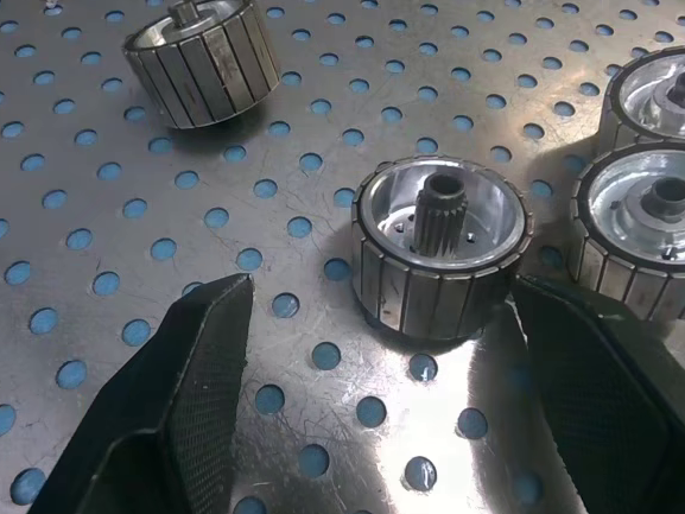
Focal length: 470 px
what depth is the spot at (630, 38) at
Roughly 6 inches.

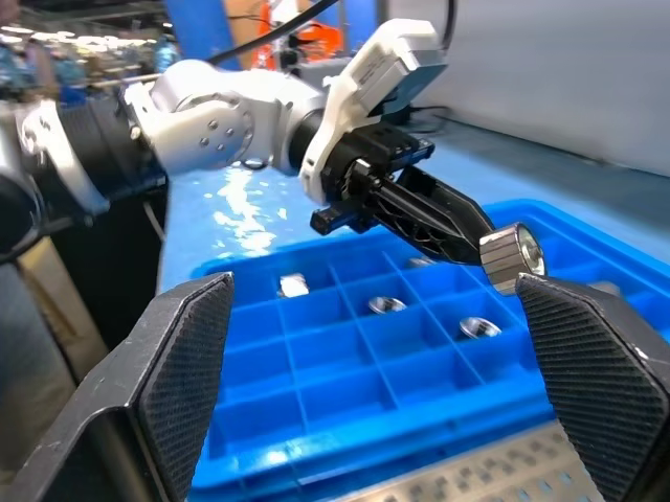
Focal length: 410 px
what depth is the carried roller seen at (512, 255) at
Roughly 7 inches.

